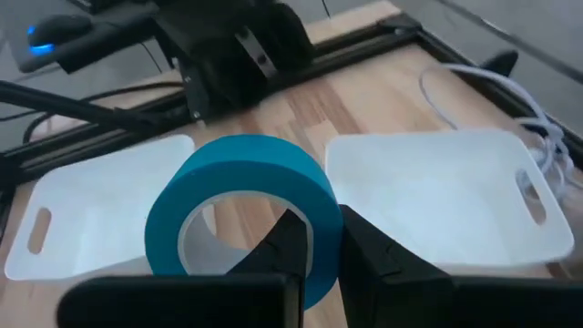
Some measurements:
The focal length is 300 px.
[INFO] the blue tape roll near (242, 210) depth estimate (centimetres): 38.8
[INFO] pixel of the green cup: green cup not found
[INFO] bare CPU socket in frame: no
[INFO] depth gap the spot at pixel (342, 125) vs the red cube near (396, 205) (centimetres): no red cube visible
